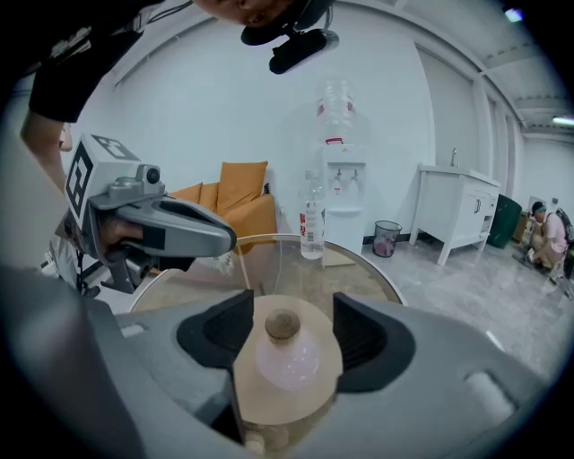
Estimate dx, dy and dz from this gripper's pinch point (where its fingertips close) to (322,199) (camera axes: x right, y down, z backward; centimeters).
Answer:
(8.9, -12.2, -21.1)

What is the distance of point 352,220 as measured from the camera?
2.968ft

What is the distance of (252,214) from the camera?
65.4cm

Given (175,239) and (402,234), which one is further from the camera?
(402,234)

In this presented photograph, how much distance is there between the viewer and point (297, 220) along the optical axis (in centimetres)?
129.7

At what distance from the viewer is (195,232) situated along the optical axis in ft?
0.368

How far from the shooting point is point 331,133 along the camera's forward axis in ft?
2.528

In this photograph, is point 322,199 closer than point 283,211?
Yes

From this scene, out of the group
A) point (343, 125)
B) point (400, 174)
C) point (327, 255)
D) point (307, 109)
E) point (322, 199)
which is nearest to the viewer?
point (322, 199)

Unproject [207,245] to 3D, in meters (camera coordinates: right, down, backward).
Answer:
(-0.082, 0.018, -0.124)

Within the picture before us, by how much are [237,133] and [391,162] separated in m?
1.443

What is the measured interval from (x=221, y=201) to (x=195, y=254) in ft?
3.393

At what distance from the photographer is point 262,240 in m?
0.510

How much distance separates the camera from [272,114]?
37.33 inches

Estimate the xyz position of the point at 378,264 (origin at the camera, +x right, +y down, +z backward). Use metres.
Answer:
(0.791, 0.321, -1.042)

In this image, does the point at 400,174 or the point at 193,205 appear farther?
the point at 400,174

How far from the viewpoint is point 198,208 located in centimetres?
15.9

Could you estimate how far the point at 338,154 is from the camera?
0.749 metres

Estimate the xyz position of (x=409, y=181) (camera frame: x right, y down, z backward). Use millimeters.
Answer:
(1219, -467, -1049)

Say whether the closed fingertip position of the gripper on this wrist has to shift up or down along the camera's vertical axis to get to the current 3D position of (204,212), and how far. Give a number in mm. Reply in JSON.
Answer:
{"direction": "up", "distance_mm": 74}

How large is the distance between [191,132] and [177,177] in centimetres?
50.5

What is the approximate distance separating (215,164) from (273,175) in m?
0.575

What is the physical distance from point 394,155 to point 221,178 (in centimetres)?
159.3

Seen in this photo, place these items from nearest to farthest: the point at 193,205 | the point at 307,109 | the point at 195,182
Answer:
the point at 193,205, the point at 307,109, the point at 195,182

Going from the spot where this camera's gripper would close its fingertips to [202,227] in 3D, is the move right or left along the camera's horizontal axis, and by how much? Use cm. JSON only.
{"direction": "left", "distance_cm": 7.8}

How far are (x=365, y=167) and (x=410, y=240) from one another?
3.799 ft

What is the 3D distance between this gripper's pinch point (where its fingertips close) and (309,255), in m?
0.283
